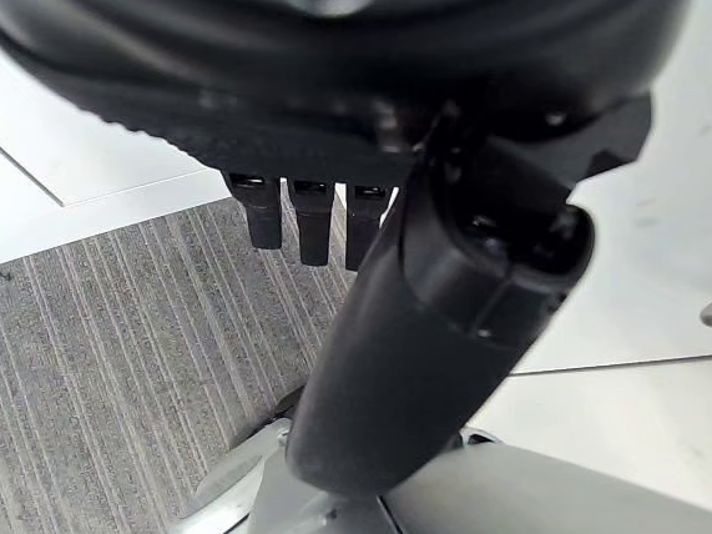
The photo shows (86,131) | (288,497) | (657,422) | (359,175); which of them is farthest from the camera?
(86,131)

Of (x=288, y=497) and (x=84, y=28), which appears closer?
(x=84, y=28)

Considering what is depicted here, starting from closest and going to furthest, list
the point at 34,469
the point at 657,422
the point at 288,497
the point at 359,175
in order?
the point at 359,175 → the point at 288,497 → the point at 657,422 → the point at 34,469

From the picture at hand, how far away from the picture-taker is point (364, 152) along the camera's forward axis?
0.208 ft

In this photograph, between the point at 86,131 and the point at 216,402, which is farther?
the point at 216,402

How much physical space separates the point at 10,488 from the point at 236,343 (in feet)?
1.13

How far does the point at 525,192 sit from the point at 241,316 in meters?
0.61

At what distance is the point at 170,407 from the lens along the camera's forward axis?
1.872ft

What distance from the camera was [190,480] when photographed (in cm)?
55.1

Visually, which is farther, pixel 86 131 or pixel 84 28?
pixel 86 131

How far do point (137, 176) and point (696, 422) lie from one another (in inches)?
24.21

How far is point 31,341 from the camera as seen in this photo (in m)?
0.57

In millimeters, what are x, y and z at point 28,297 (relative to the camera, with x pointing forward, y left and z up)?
(580, 483, -46)

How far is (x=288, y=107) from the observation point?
5.6 centimetres

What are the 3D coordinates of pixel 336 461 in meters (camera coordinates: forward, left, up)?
(0.077, 0.004, -0.040)

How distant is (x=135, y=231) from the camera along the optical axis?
2.052ft

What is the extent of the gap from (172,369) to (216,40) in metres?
0.62

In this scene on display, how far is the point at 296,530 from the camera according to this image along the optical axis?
0.10m

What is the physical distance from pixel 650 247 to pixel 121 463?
2.193 feet

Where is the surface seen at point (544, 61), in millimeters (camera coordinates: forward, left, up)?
(47, -23, 25)

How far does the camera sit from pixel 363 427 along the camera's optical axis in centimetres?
7.0

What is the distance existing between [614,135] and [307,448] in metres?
0.08

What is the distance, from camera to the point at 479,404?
2.49 inches
